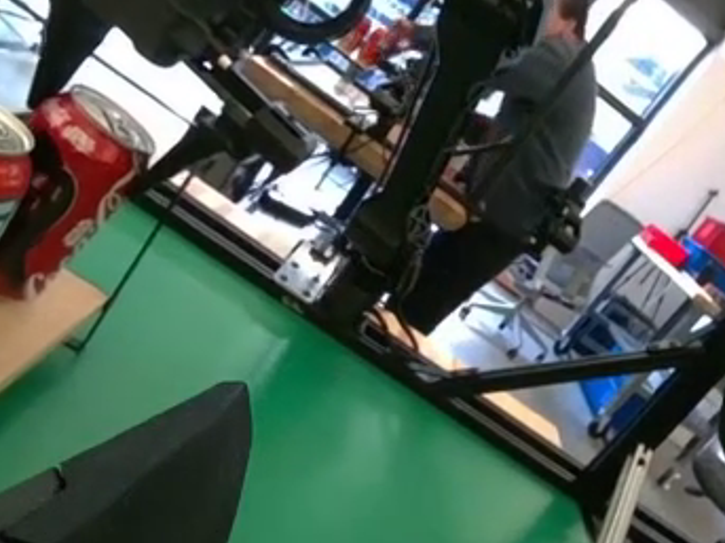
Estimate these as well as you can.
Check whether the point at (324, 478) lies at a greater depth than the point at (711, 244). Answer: No
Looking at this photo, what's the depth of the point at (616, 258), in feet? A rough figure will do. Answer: 15 feet
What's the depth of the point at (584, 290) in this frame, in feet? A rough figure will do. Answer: 15 feet
